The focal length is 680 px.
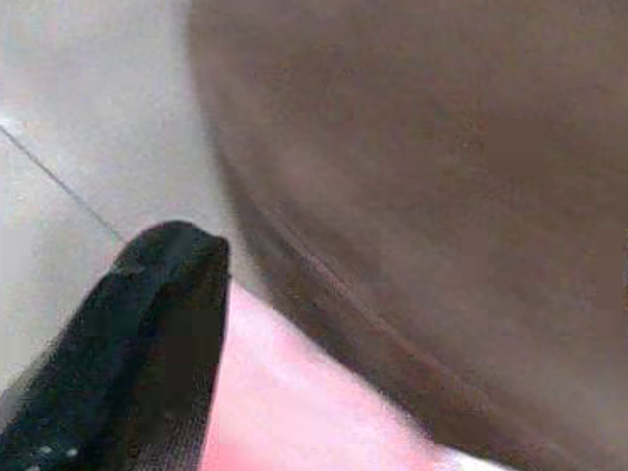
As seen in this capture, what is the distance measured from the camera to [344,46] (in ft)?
1.194

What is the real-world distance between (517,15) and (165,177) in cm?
60.8

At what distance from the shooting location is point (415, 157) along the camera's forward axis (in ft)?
1.035

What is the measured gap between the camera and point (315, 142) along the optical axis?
13.55 inches

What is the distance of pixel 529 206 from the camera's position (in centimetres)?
28.7

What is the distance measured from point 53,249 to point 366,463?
64.9 cm

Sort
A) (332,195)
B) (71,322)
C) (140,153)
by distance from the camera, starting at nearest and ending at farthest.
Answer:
1. (71,322)
2. (332,195)
3. (140,153)

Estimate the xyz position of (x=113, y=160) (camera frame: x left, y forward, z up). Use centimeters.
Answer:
(25.8, 90.6, 9.8)

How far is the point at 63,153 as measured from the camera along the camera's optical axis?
36.28 inches

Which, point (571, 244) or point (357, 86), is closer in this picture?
point (571, 244)

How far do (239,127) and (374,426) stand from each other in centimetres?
18.6

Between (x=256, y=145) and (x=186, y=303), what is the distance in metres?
0.296

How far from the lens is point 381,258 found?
31.4 cm

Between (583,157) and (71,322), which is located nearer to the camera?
(71,322)

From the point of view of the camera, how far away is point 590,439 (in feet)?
0.854

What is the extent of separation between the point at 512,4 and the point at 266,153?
0.511 ft

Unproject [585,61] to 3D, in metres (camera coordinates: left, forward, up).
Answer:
(-0.134, 0.320, 0.086)

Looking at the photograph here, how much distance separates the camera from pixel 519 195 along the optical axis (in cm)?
29.0

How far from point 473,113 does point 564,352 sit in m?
0.119

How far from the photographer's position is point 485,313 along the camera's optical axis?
0.282 meters

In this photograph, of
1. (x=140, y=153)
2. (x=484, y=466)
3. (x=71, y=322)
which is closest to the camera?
(x=71, y=322)

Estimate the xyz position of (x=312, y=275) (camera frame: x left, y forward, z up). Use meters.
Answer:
(0.000, 0.359, -0.021)

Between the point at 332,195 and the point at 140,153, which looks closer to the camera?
the point at 332,195
